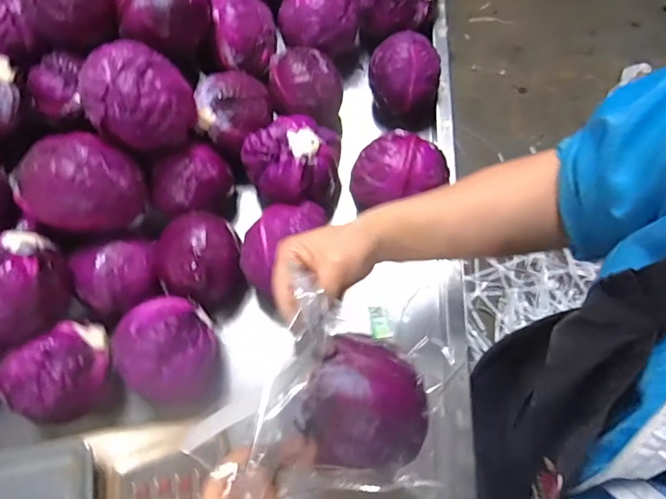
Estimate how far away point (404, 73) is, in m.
0.56
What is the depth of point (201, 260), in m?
0.48
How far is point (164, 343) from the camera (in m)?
0.44
